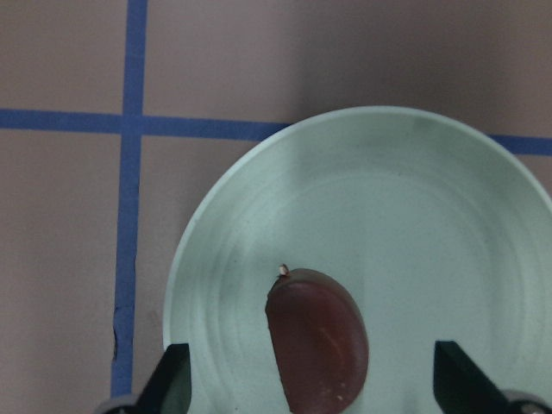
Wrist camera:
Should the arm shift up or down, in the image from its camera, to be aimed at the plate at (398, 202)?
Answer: up
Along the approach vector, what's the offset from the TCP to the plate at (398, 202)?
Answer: 5.1 cm
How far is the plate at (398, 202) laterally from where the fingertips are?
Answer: right by 4.9 cm
